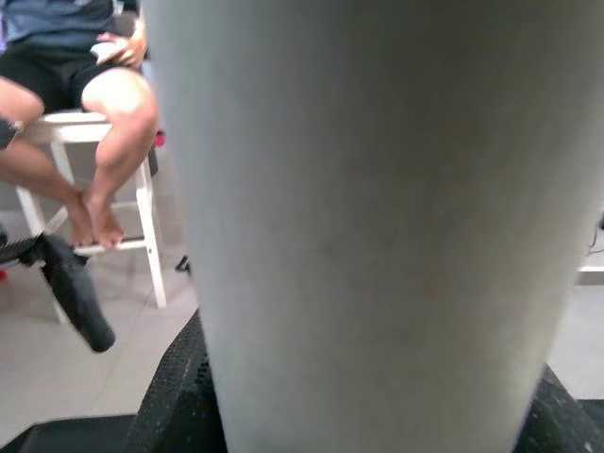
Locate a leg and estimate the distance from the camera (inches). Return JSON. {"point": [377, 227], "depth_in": 2.1}
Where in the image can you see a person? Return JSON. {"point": [86, 85]}
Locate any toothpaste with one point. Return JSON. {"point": null}
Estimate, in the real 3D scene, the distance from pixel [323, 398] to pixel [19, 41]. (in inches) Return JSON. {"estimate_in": 50.5}
